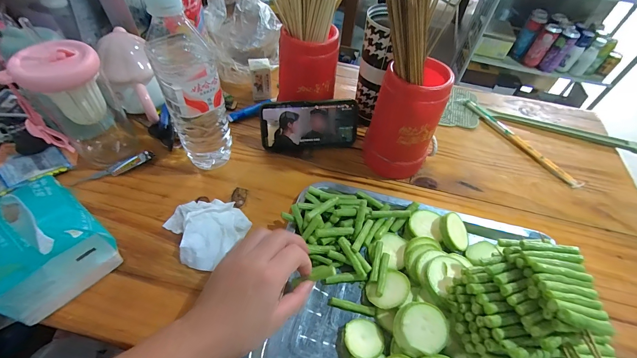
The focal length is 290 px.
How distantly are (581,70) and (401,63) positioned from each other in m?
1.427

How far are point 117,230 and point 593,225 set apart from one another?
633 millimetres

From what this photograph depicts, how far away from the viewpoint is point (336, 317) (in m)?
0.316

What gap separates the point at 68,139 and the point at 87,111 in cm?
5.1

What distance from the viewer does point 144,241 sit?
1.154 ft

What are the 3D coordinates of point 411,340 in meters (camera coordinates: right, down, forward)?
(0.088, 0.152, 0.277)

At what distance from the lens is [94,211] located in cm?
37.2

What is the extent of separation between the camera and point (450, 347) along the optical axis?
0.942 feet

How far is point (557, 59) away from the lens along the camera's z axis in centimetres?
122.7

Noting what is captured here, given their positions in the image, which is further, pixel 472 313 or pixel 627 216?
pixel 627 216

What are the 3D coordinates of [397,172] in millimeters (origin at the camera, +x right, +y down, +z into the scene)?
(116, -9, 431)

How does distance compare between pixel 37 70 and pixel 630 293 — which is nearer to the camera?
pixel 37 70

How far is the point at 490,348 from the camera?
0.815 ft

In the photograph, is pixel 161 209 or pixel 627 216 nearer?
pixel 161 209

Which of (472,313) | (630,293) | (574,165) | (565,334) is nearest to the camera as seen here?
(565,334)

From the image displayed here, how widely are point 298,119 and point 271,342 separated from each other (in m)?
0.291

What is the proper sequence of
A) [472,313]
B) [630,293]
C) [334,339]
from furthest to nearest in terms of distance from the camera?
[630,293], [334,339], [472,313]

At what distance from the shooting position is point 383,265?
0.338 m

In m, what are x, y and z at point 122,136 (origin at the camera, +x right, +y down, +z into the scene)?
(-0.293, -0.064, 0.441)

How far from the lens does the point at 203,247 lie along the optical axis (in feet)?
1.116

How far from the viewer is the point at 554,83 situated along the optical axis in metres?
1.565

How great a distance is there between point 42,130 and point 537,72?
1.665 meters

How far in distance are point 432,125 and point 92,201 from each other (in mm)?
453
